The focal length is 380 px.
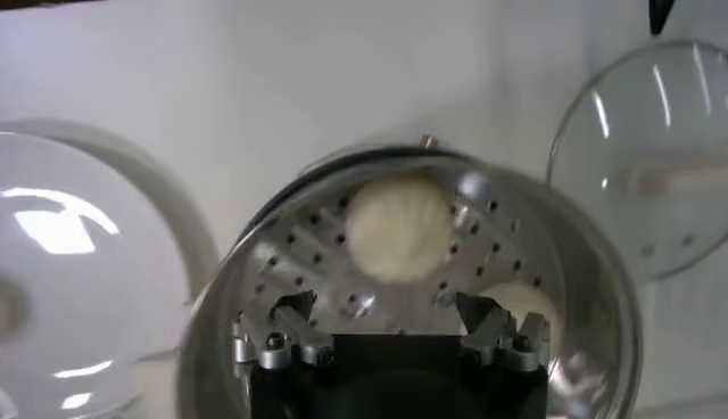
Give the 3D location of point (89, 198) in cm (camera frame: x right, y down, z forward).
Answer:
(-28.4, -1.5, 38.0)

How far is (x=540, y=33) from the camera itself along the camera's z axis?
1.364 feet

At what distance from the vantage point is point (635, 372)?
0.853ft

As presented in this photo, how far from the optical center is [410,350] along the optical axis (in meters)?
0.154

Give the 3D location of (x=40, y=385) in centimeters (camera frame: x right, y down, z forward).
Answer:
(-36.8, 19.2, 42.1)

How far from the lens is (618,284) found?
242 millimetres

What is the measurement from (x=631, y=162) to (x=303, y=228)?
42.4 cm

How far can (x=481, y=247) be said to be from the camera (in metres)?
0.295

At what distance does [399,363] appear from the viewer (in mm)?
147

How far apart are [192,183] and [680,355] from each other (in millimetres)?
699

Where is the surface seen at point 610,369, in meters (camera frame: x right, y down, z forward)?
(0.173, 0.111, 0.267)

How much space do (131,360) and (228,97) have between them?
31.3cm

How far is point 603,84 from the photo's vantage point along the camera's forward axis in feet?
1.432

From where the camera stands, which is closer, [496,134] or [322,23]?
[322,23]

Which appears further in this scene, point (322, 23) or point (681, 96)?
point (681, 96)

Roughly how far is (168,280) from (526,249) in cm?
35.9

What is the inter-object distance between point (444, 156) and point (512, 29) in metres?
0.290

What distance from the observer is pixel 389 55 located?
1.313 ft

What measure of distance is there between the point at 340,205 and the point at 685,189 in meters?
0.391

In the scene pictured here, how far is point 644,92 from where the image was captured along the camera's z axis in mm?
444

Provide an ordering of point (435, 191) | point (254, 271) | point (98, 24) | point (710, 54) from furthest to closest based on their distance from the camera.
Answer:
point (710, 54) → point (98, 24) → point (254, 271) → point (435, 191)

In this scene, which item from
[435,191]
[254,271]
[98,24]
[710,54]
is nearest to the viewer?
[435,191]
